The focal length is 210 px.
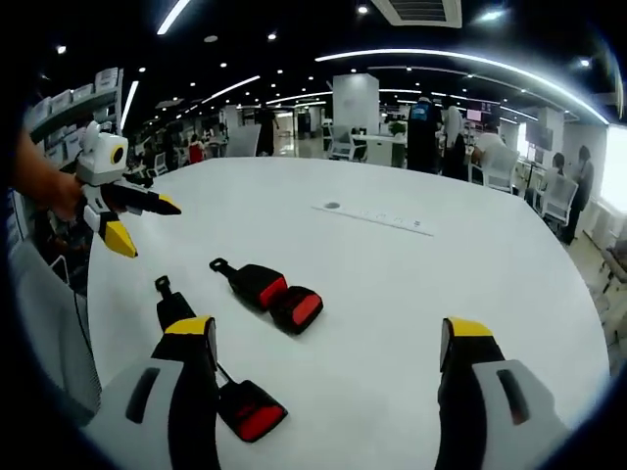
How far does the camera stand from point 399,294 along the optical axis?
26.0 centimetres

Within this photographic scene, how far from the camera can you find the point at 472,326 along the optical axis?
3.02 inches

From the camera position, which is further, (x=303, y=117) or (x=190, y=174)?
(x=303, y=117)

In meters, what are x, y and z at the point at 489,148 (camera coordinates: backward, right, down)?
(-1.737, 2.050, -0.997)

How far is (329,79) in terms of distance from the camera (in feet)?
15.442

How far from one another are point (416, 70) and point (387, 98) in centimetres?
131.7

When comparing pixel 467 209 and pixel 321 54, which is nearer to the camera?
pixel 467 209

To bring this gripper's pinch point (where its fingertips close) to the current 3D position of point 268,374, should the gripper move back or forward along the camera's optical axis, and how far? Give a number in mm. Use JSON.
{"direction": "forward", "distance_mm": 40}

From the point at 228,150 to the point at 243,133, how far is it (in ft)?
0.714

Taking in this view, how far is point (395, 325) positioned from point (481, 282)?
182 mm

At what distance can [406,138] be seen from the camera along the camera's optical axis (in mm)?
2893

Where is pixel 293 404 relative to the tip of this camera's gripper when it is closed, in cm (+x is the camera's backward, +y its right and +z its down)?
(-1.1, -2.8, 9.6)

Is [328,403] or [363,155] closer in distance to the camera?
[328,403]

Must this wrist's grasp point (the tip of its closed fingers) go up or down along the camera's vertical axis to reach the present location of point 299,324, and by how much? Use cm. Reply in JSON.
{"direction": "down", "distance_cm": 4.0}

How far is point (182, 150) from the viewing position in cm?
413.9

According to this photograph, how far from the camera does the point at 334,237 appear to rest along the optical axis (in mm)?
401

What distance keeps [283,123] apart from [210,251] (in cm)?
610.3

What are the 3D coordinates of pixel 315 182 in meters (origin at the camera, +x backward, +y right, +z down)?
(-0.753, -0.015, -0.177)

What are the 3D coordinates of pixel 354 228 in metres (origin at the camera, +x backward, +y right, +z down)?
(-0.431, 0.071, -0.004)

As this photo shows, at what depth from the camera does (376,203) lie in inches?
22.03

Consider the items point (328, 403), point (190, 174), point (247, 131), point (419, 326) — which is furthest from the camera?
point (247, 131)

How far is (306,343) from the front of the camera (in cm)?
20.2

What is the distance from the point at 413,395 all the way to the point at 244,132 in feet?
6.321

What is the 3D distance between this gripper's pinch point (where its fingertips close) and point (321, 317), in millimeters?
116

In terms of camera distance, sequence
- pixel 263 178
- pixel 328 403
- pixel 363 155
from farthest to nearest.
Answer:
pixel 363 155
pixel 263 178
pixel 328 403

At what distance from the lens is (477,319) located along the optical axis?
0.197m

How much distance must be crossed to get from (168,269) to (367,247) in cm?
37.6
